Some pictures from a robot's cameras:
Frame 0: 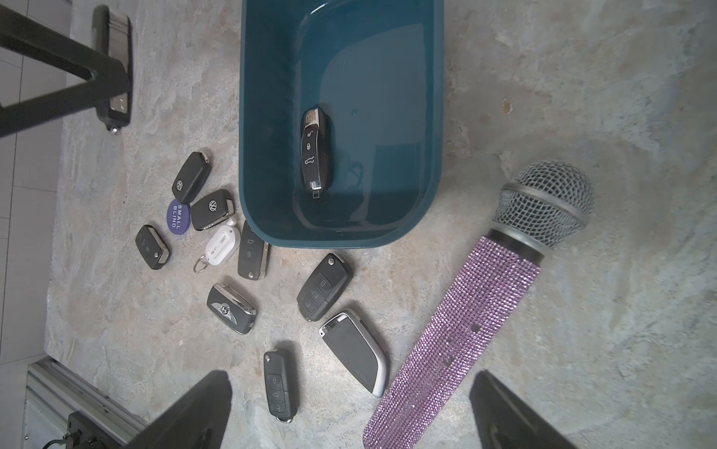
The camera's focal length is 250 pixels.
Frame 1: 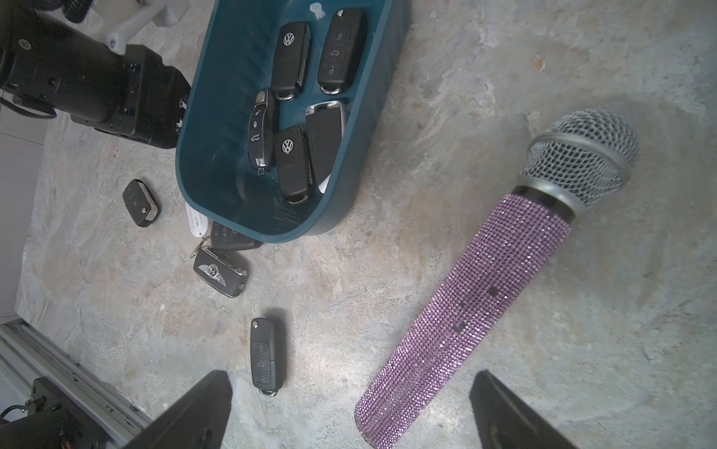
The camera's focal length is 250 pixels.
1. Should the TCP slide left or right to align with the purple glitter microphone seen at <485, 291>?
Right
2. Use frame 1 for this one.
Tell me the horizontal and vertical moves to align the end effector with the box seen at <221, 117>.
Left: 13.2 cm, up: 7.4 cm
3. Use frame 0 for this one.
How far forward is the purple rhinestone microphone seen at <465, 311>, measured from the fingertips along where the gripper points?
Approximately 7.0 cm
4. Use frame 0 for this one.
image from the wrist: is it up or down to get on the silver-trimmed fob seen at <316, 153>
Up
